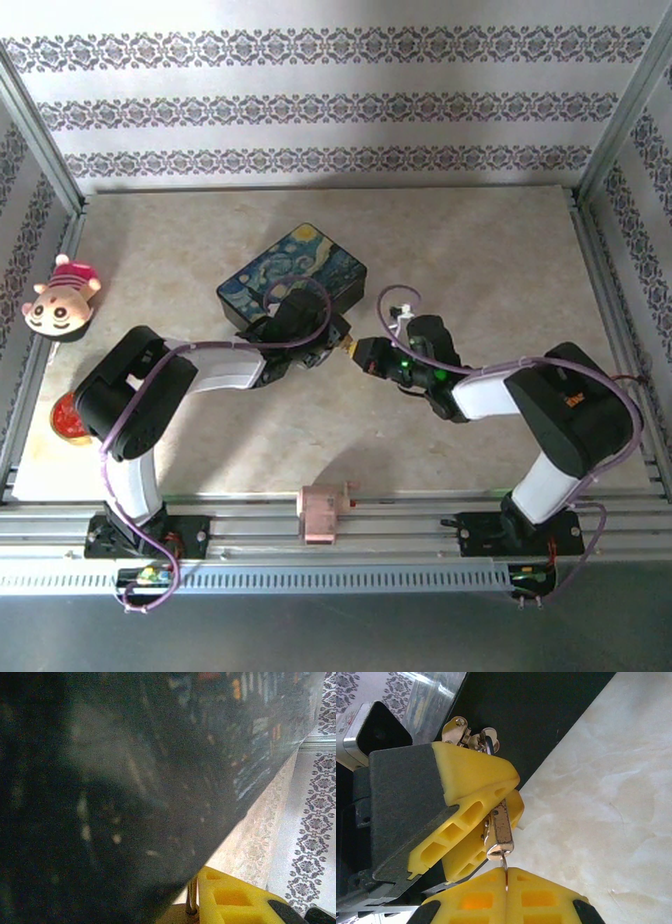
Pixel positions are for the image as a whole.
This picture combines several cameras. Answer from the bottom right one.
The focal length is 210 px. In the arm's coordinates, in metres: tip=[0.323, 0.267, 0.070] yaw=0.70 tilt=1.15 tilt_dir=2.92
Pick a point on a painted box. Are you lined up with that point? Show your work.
Painted box: at (556, 714)
Where the gripper would land if it went straight down: (580, 877)
Gap right in the picture ≈ 0.015 m (measured parallel to the ground, though from here the point appears left of the landing spot)
Gap up in the picture ≈ 0.103 m
Picture right, in the arm's axes = (cos(yaw), sin(yaw)) = (cos(0.70), sin(0.70)) = (0.765, 0.644)
Picture up, in the arm's axes = (-sin(yaw), cos(yaw)) = (-0.644, 0.765)
Move = gap right × picture right + gap up × picture up = 0.015 × (0.765, 0.644) + 0.103 × (-0.644, 0.765) = (-0.055, 0.088) m
Target = tip + move = (0.323, 0.267) + (-0.055, 0.088) = (0.268, 0.355) m
Distance to move = √((-0.055)² + 0.088²) = 0.104 m
Lined up (within 0.02 m)? 0.104 ≥ 0.02, so no
